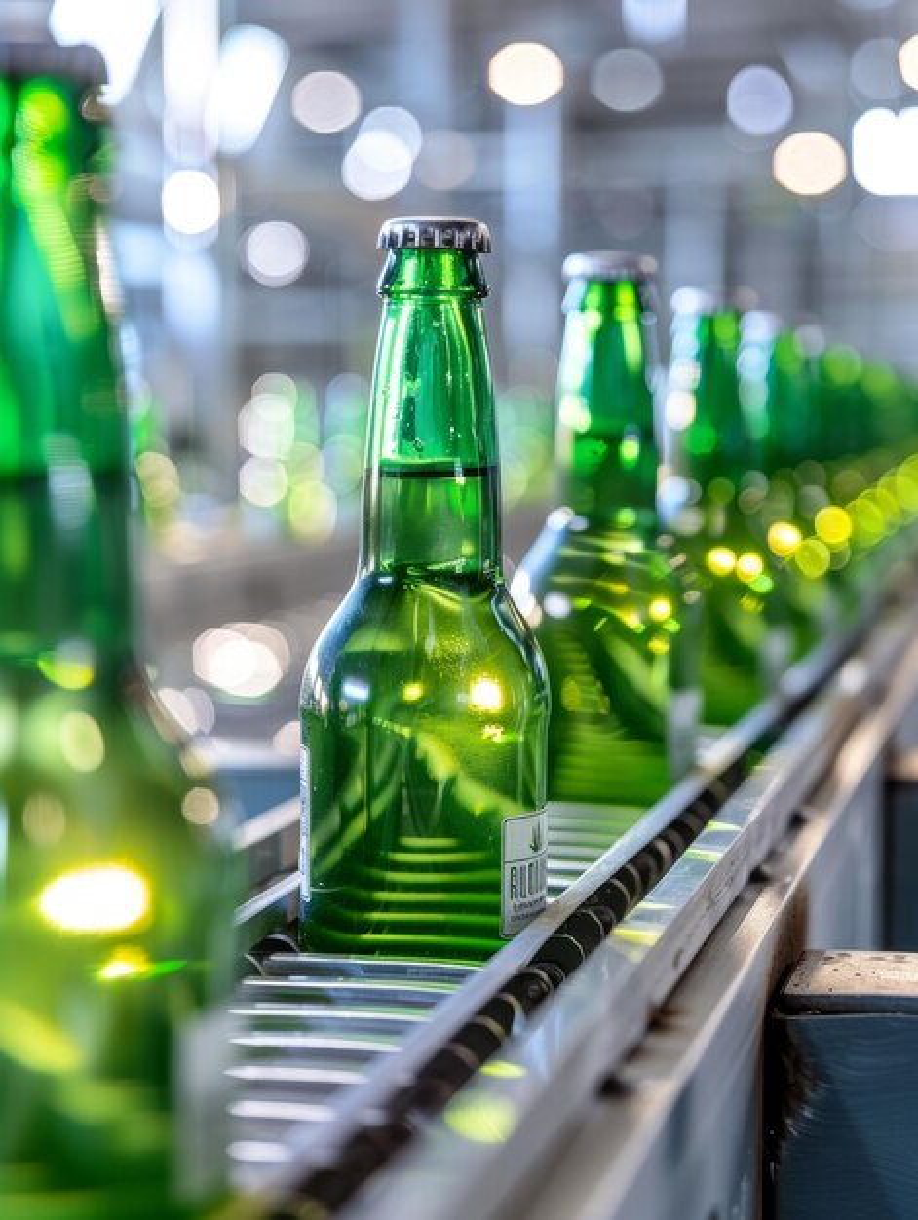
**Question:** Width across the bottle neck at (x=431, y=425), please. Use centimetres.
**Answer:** 3.3 centimetres or so.

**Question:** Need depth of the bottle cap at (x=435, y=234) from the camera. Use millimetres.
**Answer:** It's 719 millimetres away.

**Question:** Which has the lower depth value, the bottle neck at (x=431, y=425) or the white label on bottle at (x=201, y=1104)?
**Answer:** The closer one is the white label on bottle.

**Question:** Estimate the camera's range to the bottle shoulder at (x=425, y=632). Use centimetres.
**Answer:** Approximately 73.3 centimetres.

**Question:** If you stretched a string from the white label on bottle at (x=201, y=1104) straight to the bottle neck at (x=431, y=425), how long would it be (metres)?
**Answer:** About 0.249 metres.

